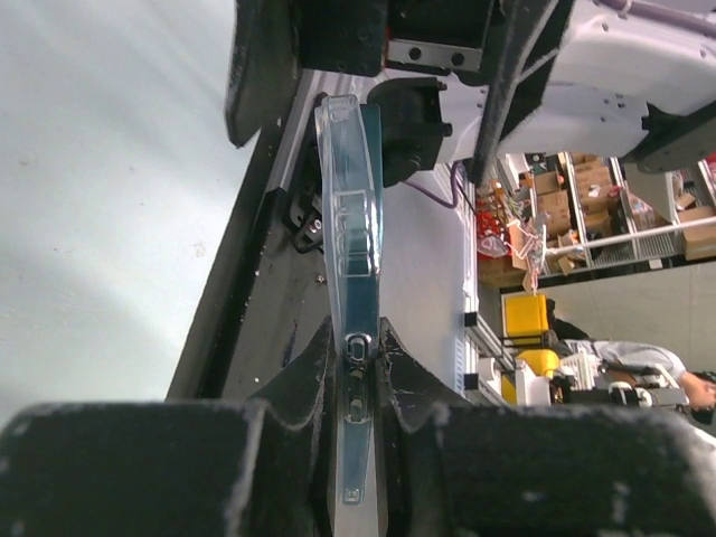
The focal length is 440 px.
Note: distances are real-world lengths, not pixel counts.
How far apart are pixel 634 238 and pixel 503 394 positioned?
394.1 centimetres

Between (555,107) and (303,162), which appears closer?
(555,107)

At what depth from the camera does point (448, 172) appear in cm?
92.6

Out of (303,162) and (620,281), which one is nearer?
(303,162)

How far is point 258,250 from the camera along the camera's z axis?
15.39 inches

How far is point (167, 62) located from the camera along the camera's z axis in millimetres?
341

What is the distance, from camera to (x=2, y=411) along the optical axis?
0.697 feet

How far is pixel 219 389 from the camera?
1.067 ft

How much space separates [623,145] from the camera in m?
0.412

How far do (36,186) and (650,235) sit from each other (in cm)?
477.8

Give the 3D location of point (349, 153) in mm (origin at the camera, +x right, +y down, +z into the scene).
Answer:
(-3, -26, 96)

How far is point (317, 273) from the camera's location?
0.448m

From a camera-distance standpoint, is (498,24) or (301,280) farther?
(301,280)

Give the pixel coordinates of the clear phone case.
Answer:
(349, 269)

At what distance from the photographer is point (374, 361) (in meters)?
0.105

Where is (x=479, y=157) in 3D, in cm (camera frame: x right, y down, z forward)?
(3.8, -3.7, 14.2)

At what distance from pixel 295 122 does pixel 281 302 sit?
0.672 ft

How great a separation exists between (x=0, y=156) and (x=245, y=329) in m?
0.192
